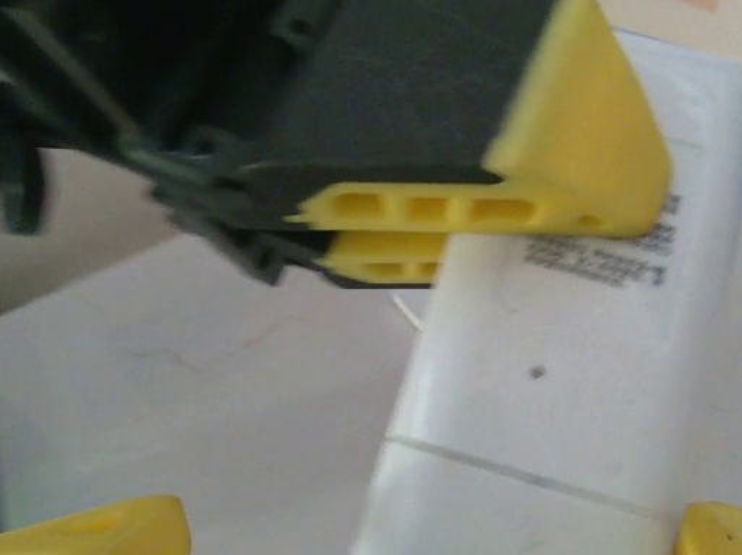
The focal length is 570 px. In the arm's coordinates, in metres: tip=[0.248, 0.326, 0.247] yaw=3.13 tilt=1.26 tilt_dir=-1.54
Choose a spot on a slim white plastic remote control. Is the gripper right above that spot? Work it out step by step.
Slim white plastic remote control: at (573, 412)
Spot straight below the gripper: (433, 526)
Offset right in the picture ~ 0.024 m
Offset up in the picture ~ 0.012 m
Picture right, in the arm's axes = (cos(yaw), sin(yaw)) = (cos(3.13), sin(3.13)) = (-1.000, 0.012)
Picture up, in the arm's axes = (-sin(yaw), cos(yaw)) = (-0.012, -1.000)
Move = offset right * picture right + offset up * picture up = 0.024 * (-1.000, 0.012) + 0.012 * (-0.012, -1.000) = (-0.024, -0.012) m
Target = tip + move = (0.248, 0.326) + (-0.024, -0.012) = (0.224, 0.314) m
Distance to move = sqrt((-0.024)**2 + (-0.012)**2) = 0.027 m
Lined up (within 0.02 m)? 0.027 >= 0.02, so no
